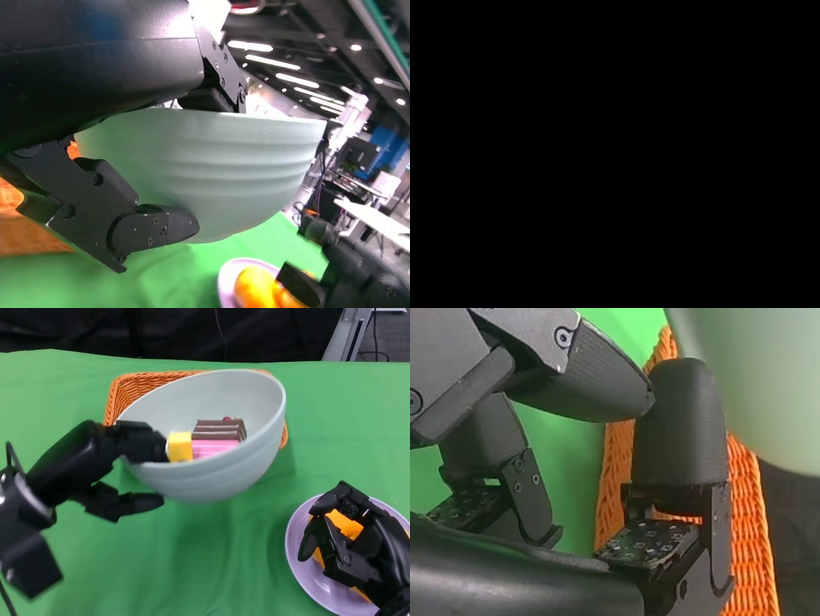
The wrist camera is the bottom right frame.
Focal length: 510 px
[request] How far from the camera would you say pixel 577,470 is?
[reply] Looks like 40.1 cm.
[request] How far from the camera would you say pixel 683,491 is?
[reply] Looks like 11.8 cm.
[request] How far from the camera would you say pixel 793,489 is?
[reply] Looks like 99.1 cm.
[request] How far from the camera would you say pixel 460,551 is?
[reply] Looks like 6.1 cm.
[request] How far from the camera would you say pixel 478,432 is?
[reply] Looks like 13.3 cm.
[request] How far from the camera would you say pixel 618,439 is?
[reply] Looks like 42.9 cm.
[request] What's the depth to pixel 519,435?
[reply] Estimated at 14.3 cm.
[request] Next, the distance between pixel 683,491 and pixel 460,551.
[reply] approx 6.6 cm
